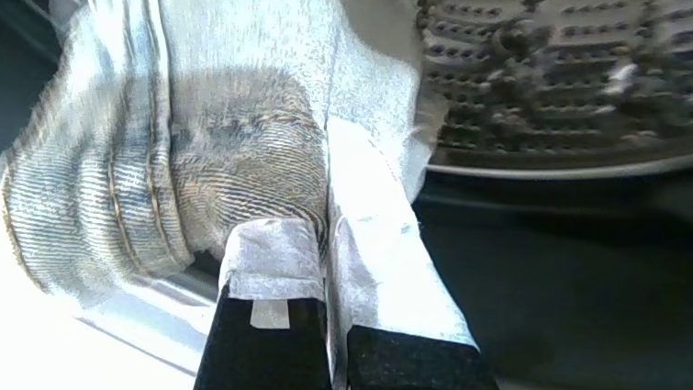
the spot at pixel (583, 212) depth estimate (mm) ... 262
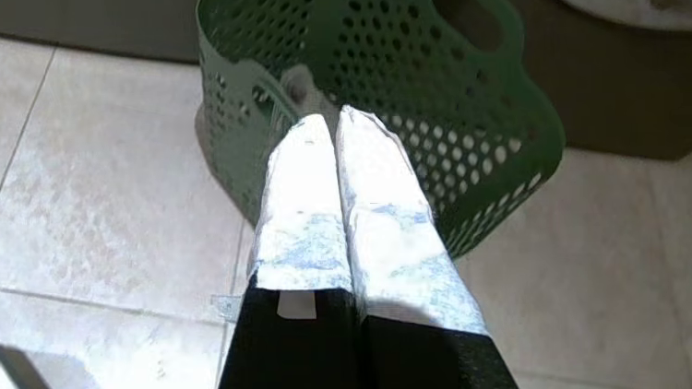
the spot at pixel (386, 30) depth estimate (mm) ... 765
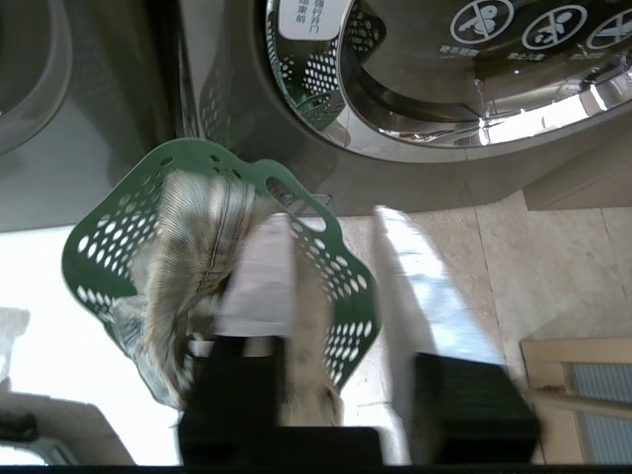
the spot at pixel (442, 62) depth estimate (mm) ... 430
